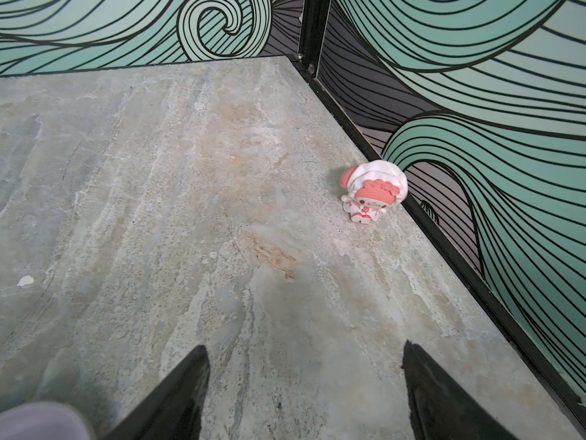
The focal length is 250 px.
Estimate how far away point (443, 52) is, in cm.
26.1
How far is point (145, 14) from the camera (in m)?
0.327
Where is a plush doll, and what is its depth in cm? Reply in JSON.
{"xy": [374, 182], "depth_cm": 19.9}
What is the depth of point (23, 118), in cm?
24.5
